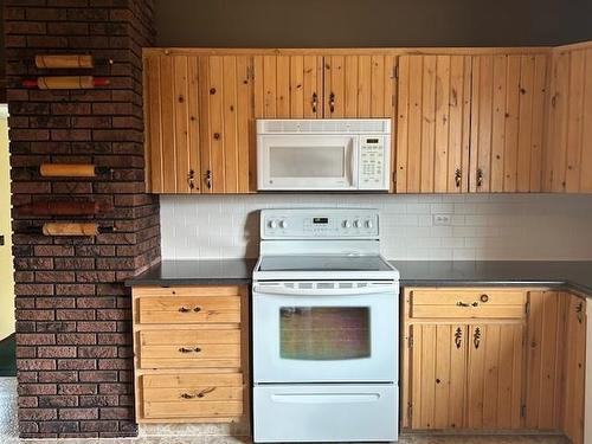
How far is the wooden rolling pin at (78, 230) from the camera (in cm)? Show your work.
Edges: (41, 228), (115, 230)
Physical span ≈ 38.9 cm
Span in pixels = √((115 − 41)² + (230 − 228)²) = 74 px
Focal length ≈ 460 px
Distance = focal length × physical span / span in pixels = 460 × 38.9 / 74 = 241.8 cm
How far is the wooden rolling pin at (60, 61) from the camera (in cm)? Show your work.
Edges: (34, 61), (93, 61)
Physical span ≈ 30.3 cm
Span in pixels = 93 − 34 = 59 px
Distance = focal length × physical span / span in pixels = 460 × 30.3 / 59 = 236.2 cm
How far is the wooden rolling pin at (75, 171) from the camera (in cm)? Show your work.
Edges: (38, 170), (112, 170)
Physical span ≈ 38.2 cm
Span in pixels = 112 − 38 = 74 px
Distance = focal length × physical span / span in pixels = 460 × 38.2 / 74 = 237.5 cm
